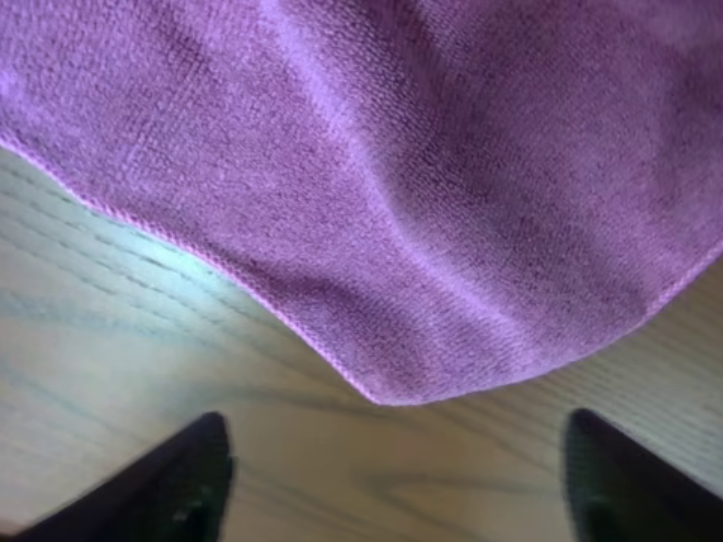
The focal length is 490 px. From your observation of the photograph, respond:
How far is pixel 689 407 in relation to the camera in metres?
0.190

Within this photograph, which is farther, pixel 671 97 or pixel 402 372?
pixel 402 372

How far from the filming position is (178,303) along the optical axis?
0.594ft

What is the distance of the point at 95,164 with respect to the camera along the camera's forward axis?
0.143 metres

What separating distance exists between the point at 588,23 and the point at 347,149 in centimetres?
7.0

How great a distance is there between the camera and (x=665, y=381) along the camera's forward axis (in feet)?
0.604

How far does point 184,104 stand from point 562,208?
0.112 metres

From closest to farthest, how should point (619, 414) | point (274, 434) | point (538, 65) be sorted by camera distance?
point (538, 65)
point (619, 414)
point (274, 434)

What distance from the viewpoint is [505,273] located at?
15.8 centimetres

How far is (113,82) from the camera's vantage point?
132 millimetres

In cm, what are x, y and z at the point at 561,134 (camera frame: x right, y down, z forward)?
(5.6, -3.8, 13.4)

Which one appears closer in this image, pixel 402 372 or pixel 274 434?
pixel 402 372

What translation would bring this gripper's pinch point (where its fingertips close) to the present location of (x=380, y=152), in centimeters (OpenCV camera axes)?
(0.0, -6.7, 4.1)

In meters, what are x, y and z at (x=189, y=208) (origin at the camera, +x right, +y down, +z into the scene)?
(-0.052, -0.019, 0.151)

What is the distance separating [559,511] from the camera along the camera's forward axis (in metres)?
0.235

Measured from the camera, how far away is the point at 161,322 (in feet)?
0.615

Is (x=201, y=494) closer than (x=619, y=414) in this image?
Yes

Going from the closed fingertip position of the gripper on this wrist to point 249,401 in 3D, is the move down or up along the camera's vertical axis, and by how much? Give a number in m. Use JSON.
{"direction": "down", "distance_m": 0.020}

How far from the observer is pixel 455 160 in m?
0.138

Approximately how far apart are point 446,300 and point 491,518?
14.6 centimetres

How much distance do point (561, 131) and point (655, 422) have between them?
0.453 feet

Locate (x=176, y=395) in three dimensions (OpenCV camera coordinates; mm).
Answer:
(-77, 52, 208)

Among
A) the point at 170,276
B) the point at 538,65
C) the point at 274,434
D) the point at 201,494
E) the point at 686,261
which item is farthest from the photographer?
the point at 274,434

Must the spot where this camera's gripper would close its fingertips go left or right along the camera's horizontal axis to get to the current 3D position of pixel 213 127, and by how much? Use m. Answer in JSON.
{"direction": "left", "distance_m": 0.046}

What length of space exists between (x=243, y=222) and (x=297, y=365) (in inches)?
2.63

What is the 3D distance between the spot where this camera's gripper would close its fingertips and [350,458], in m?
0.138

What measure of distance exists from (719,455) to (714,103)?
0.162 meters
